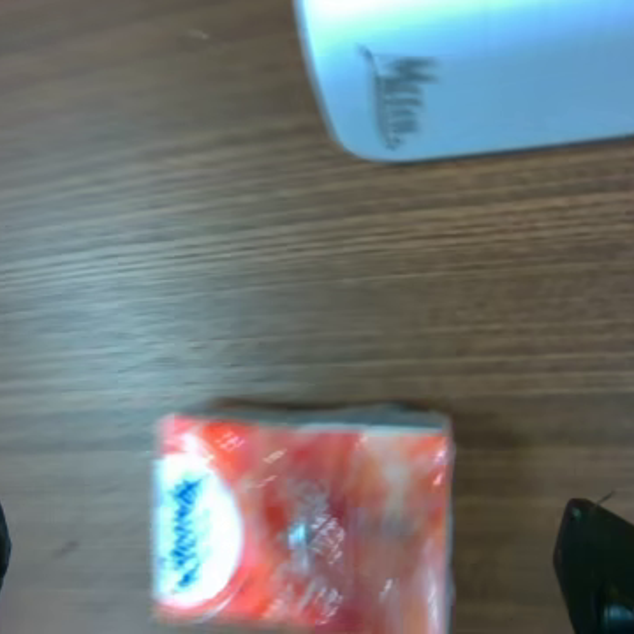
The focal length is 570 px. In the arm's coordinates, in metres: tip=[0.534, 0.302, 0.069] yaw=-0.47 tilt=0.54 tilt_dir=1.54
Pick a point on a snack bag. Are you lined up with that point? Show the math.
Snack bag: pixel (305, 493)
Spot straight below the gripper: (324, 474)
Offset right in the image ≈ -0.004 m
Offset up in the image ≈ -0.005 m
Image right, in the arm's axes = (cos(yaw), sin(yaw)) = (cos(-0.47), sin(-0.47)) = (0.892, -0.453)
Image up, in the arm's axes = (-sin(yaw), cos(yaw)) = (0.453, 0.892)
Move = offset right · image right + offset up · image up = -0.004 · (0.892, -0.453) + (-0.005) · (0.453, 0.892) = (-0.006, -0.003) m
Goal = tip + move = (0.534, 0.302) + (-0.006, -0.003) = (0.528, 0.299) m
Distance to move = √((-0.006)² + (-0.003)²) = 0.007 m
Lined up (within 0.02 m)? 0.007 < 0.02, so yes
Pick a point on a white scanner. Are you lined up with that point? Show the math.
White scanner: pixel (453, 78)
Spot straight below the gripper: (324, 474)
Offset right in the image ≈ 0.029 m
Offset up in the image ≈ 0.086 m
Image right, in the arm's axes = (cos(yaw), sin(yaw)) = (cos(-0.47), sin(-0.47)) = (0.892, -0.453)
Image up, in the arm's axes = (-sin(yaw), cos(yaw)) = (0.453, 0.892)
Move = offset right · image right + offset up · image up = 0.029 · (0.892, -0.453) + 0.086 · (0.453, 0.892) = (0.065, 0.064) m
Goal = tip + move = (0.534, 0.302) + (0.065, 0.064) = (0.599, 0.366) m
Distance to move = √(0.065² + 0.064²) = 0.091 m
Lined up (within 0.02 m)? 0.091 ≥ 0.02, so no
